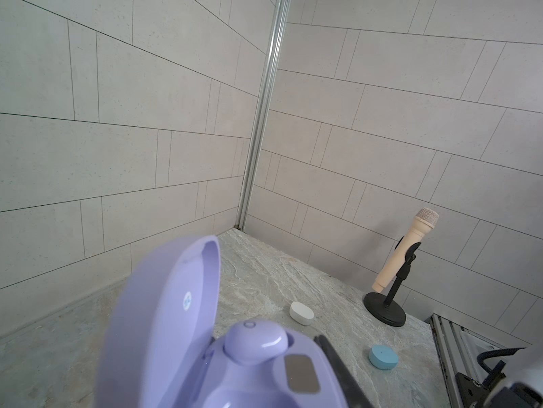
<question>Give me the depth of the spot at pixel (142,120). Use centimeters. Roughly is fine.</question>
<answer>About 48 centimeters</answer>
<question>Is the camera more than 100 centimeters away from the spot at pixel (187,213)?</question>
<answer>No</answer>
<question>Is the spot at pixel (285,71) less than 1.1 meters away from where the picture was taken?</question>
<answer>Yes</answer>
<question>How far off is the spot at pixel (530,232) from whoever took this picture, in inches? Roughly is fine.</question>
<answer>About 23 inches</answer>
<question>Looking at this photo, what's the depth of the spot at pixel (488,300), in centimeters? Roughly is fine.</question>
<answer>About 65 centimeters</answer>
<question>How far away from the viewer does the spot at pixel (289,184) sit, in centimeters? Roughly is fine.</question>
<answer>About 85 centimeters</answer>
